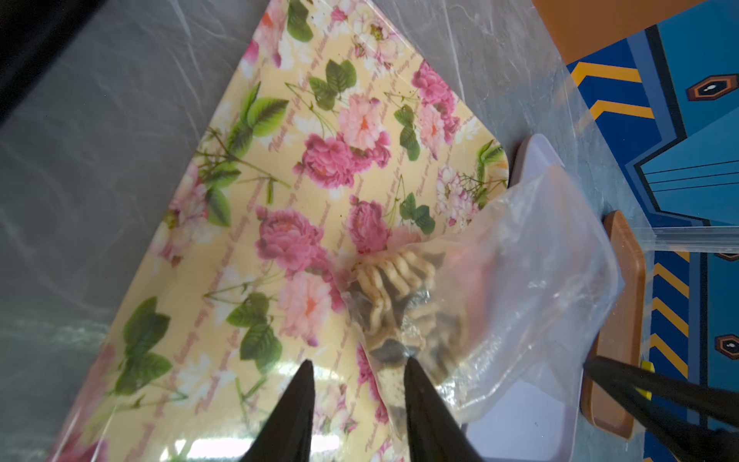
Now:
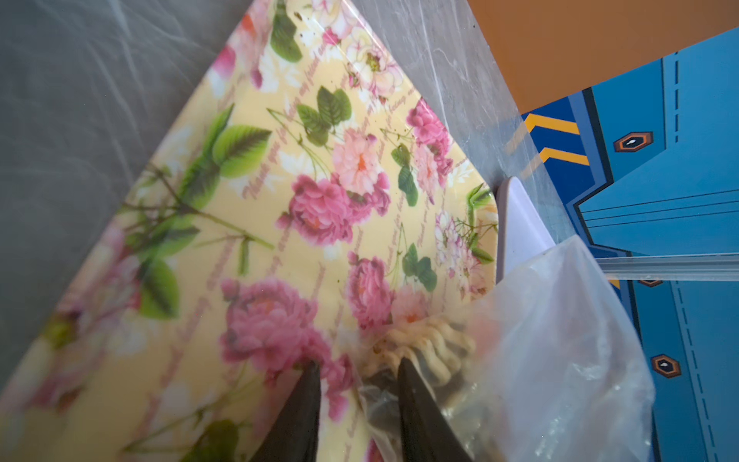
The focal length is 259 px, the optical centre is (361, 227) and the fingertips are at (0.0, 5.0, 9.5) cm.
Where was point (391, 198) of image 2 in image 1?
[391, 153]
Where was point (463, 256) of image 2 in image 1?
[468, 208]
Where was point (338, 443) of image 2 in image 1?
[338, 328]
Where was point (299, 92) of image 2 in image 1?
[311, 67]
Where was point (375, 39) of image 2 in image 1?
[377, 11]
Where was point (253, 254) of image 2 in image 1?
[276, 190]
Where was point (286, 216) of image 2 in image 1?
[300, 165]
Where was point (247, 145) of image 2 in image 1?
[271, 112]
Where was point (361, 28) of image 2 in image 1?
[364, 3]
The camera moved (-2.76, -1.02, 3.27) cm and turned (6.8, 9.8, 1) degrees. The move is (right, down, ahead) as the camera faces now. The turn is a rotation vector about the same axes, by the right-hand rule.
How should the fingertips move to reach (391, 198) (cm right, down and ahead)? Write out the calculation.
Same point in image 1: (391, 153)
Lens distortion: small
Without the rotation = (391, 153) rotated by (-6.8, -9.8, -1) degrees = (345, 186)
Shift in x = 345 - 391 = -46 px
Pixels from centre = 345 - 361 = -16 px
Depth = (focal length × move right - pixels from centre × move ahead) / shift = (259 × (-2.76) - (-16) × 3.27) / (-46) = (-714.84 - (-52.32)) / (-46) = -662.52 / (-46) = 14.4 cm
Right of the camera = (x - centre x) × depth / focal length = (391 - 361) × 14.4 / 259 = 1.7 cm
Down from the camera = (y - centre y) × depth / focal length = (198 - 227) × 14.4 / 259 = -1.6 cm
Offset = (right, down, depth) - fingertips = (1.7, -1.6, 14.4) - (0.0, 5.0, 9.5) = (1.7, -6.6, 4.9) cm
Between the fingers? no
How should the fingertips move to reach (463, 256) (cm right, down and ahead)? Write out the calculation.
Same point in image 1: (468, 208)
Lens distortion: small
Without the rotation = (468, 208) rotated by (-6.8, -9.8, -1) degrees = (419, 238)
Shift in x = 419 - 463 = -44 px
Pixels from centre = 419 - 361 = 58 px
Depth = (focal length × move right - pixels from centre × move ahead) / shift = (259 × (-2.76) - 58 × 3.27) / (-44) = (-714.84 - 189.66) / (-44) = -904.5 / (-44) = 20.6 cm
Right of the camera = (x - centre x) × depth / focal length = (463 - 361) × 20.6 / 259 = 8.1 cm
Down from the camera = (y - centre y) × depth / focal length = (256 - 227) × 20.6 / 259 = 2.3 cm
Offset = (right, down, depth) - fingertips = (8.1, 2.3, 20.6) - (0.0, 5.0, 9.5) = (8.1, -2.7, 11.1) cm
Between the fingers? no
